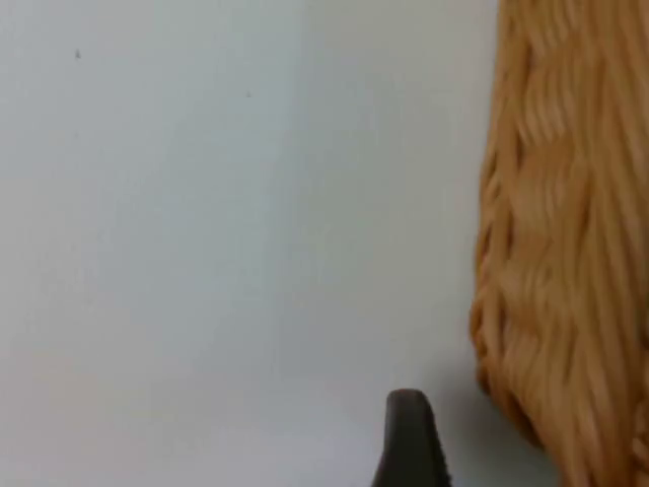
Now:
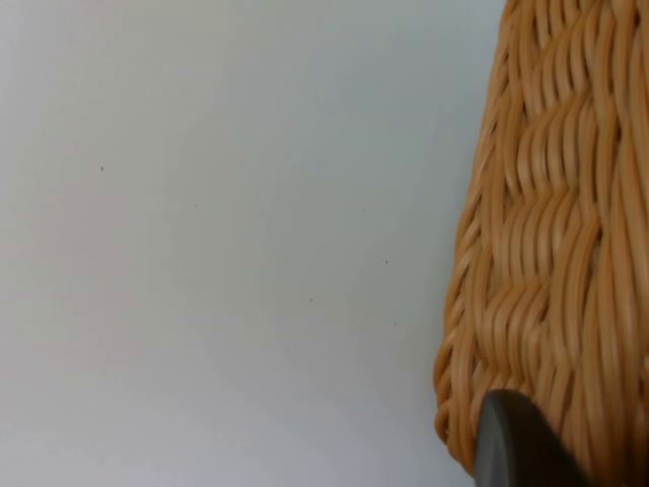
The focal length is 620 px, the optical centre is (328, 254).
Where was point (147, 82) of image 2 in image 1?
out of view
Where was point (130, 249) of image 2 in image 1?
[155, 184]
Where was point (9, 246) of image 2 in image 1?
out of view
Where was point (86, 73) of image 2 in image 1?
out of view
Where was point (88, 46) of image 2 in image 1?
out of view
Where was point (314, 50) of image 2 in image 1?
out of view
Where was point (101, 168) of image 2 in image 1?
[83, 58]
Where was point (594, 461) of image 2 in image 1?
on the gripper
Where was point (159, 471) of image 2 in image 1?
out of view
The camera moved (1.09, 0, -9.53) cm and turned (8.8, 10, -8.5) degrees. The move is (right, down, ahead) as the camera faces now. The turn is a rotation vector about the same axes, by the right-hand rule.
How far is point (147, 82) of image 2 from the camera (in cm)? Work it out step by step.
In image 1: out of view, so can't triangulate
Estimated depth: about 23.5 cm
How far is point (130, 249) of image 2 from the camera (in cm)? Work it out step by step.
In image 1: (155, 184)
Lens distortion: small
Corrected for the turn = (155, 184) rotated by (-8.8, -10, 8.5) degrees = (40, 243)
Shift in x = 40 - 130 = -90 px
Pixels from centre = 40 - 328 = -288 px
Depth = (focal length * move right - pixels from centre * move ahead) / shift = (620 * 1.09 - (-288) * (-9.53)) / (-90) = (675.8 - 2744.64) / (-90) = -2068.84 / (-90) = 23.0 cm
